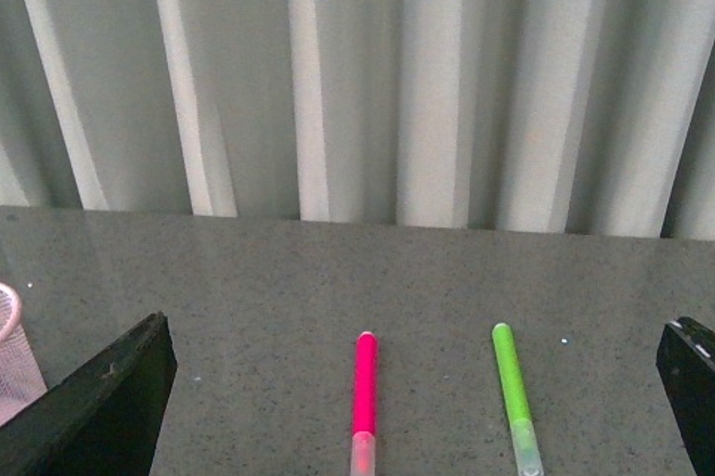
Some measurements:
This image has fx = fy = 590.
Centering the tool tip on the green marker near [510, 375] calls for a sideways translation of 104 millimeters right.
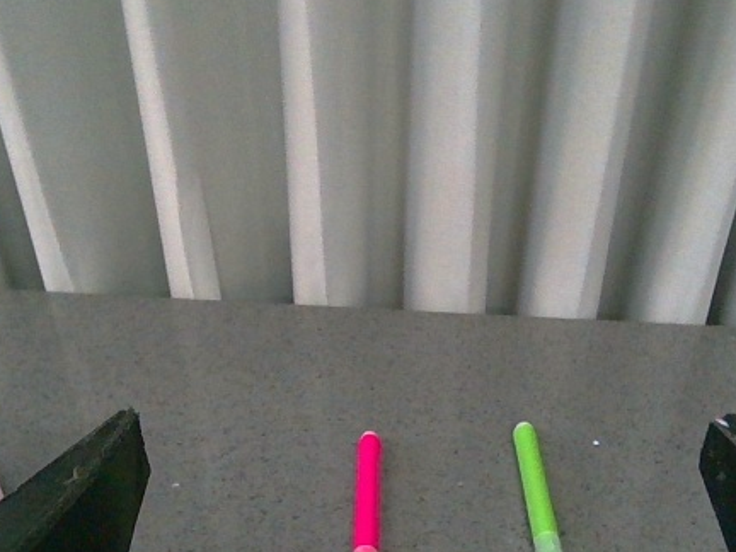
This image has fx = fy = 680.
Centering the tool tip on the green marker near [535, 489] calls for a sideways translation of 105 millimeters right.
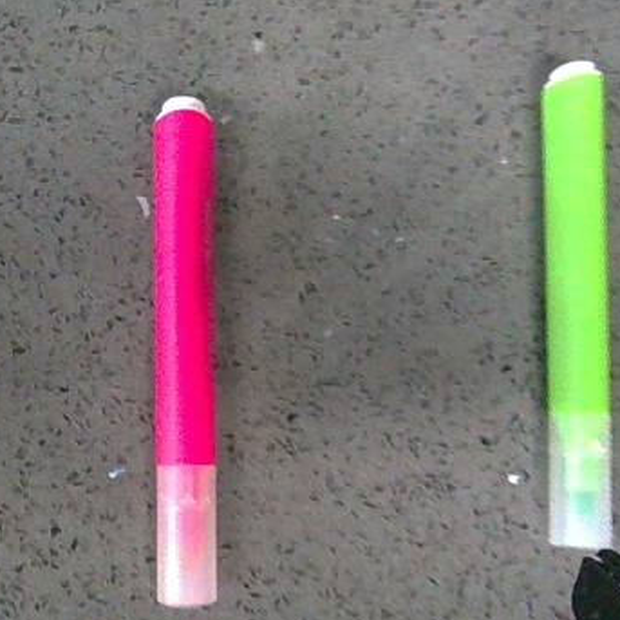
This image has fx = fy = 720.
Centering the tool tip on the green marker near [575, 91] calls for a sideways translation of 89 millimeters right.
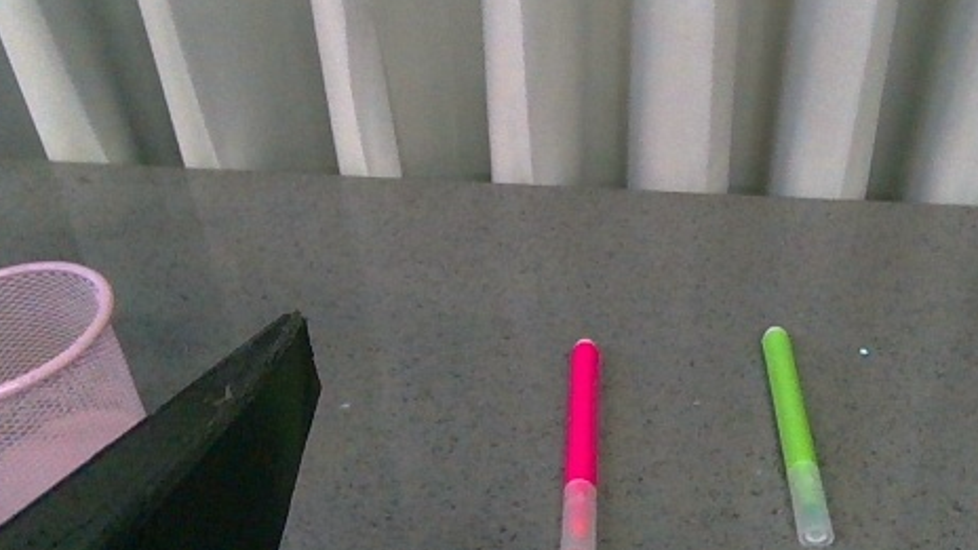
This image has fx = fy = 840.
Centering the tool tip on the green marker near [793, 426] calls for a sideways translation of 102 millimeters right.
